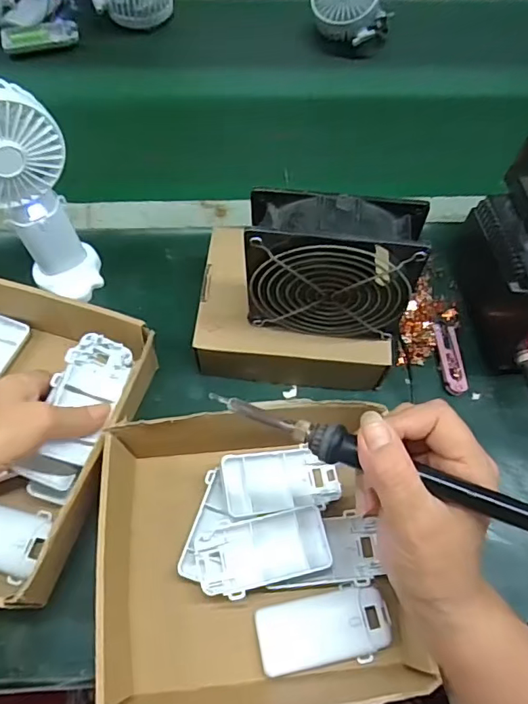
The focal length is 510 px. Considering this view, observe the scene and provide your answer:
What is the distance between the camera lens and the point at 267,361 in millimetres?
447

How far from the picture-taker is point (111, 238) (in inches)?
20.40

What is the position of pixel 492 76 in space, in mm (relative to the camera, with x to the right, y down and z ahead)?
(367, -443, 818)

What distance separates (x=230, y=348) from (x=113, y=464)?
0.135m

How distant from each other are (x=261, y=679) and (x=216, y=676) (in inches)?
1.24

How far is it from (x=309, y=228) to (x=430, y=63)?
741 millimetres

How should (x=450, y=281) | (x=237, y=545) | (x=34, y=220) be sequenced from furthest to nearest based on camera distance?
(x=450, y=281), (x=34, y=220), (x=237, y=545)

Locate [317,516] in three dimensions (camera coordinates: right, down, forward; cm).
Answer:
(4.0, 12.2, 38.0)

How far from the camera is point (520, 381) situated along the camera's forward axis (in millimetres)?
451

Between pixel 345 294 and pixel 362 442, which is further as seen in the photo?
pixel 345 294

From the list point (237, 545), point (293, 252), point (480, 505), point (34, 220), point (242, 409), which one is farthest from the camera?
point (34, 220)

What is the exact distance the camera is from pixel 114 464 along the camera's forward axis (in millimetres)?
417

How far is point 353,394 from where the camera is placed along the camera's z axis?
1.543ft

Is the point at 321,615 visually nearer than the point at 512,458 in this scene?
Yes

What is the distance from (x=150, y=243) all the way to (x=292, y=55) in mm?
415

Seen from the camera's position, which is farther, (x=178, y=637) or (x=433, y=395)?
(x=433, y=395)

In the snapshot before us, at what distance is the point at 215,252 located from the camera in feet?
1.501

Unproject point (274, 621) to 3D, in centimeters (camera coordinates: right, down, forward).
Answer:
(0.7, 19.2, 36.3)

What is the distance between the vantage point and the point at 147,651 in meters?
0.361

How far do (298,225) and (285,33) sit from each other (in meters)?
0.535

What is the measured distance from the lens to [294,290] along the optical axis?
1.229 ft

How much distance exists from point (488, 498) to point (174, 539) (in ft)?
0.784

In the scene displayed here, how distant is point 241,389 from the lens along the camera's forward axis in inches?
18.07
